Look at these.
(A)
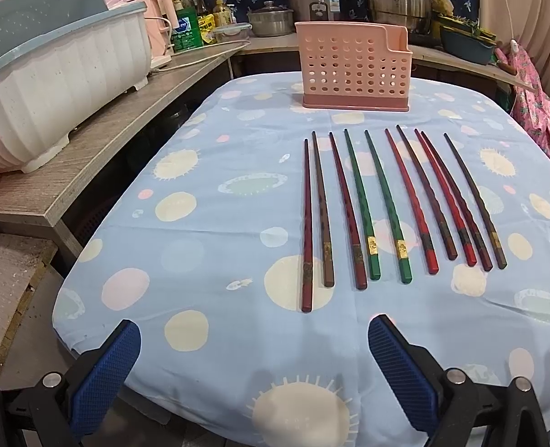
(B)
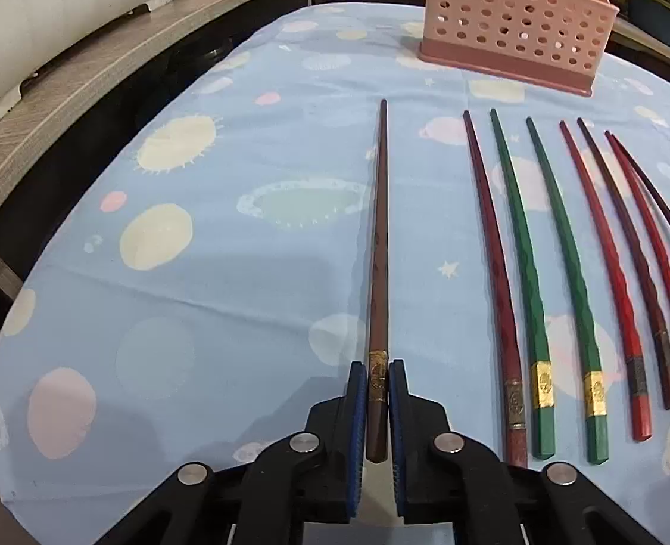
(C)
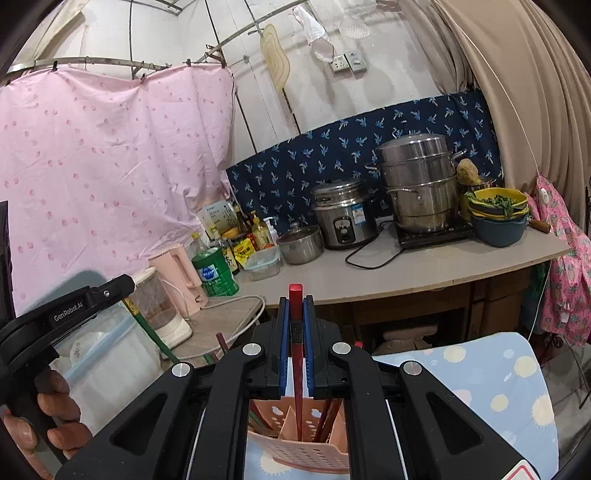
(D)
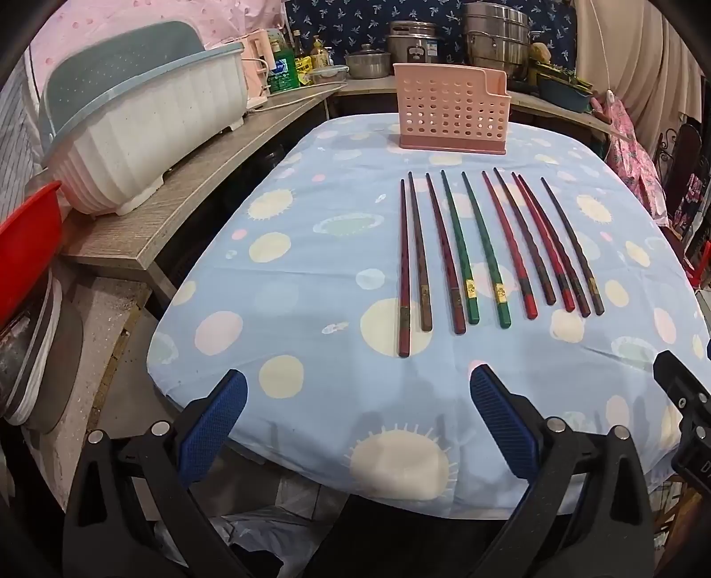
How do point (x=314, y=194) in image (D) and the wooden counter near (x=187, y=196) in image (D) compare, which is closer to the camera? the wooden counter near (x=187, y=196) in image (D)
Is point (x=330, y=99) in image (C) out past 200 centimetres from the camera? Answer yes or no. no
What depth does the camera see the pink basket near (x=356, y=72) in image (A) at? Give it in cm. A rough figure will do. about 38 centimetres
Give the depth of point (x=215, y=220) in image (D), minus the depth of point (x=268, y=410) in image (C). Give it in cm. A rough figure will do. 42 centimetres
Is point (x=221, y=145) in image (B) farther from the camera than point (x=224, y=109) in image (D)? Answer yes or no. no
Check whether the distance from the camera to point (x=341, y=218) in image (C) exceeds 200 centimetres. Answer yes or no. no
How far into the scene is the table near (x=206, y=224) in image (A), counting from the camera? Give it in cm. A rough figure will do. about 27 centimetres
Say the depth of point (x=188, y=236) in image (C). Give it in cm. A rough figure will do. about 98 centimetres
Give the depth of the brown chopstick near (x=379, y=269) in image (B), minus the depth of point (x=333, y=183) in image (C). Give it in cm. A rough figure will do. -72 centimetres
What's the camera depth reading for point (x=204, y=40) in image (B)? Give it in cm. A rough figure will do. about 50 centimetres
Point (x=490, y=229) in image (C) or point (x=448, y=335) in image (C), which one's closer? point (x=490, y=229) in image (C)
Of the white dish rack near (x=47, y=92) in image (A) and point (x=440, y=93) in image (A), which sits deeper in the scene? point (x=440, y=93) in image (A)
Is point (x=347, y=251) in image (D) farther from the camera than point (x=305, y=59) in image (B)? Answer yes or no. no
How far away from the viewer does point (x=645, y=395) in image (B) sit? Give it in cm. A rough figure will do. about 11 centimetres
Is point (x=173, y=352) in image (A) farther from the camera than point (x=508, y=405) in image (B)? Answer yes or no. yes
